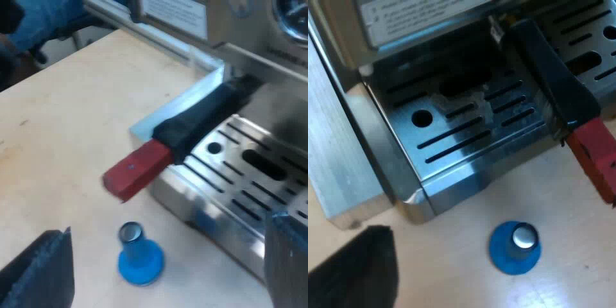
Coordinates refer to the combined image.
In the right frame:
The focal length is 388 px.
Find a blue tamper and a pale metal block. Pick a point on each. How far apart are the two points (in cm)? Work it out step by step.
Blue tamper: pixel (515, 247), depth ≈ 31.6 cm
Pale metal block: pixel (328, 167), depth ≈ 34.1 cm
Gap in the image plane ≈ 17.4 cm
Depth gap = 34.1 − 31.6 = 2.5 cm
Distance = √(gap in the image plane² + depth gap²) = √(17.4² + 2.5²) = 17.6 cm
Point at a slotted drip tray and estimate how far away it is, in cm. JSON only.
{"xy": [457, 135], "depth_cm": 35.8}
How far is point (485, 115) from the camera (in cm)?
36.8
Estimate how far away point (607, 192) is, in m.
0.210
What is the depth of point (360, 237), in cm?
10.6
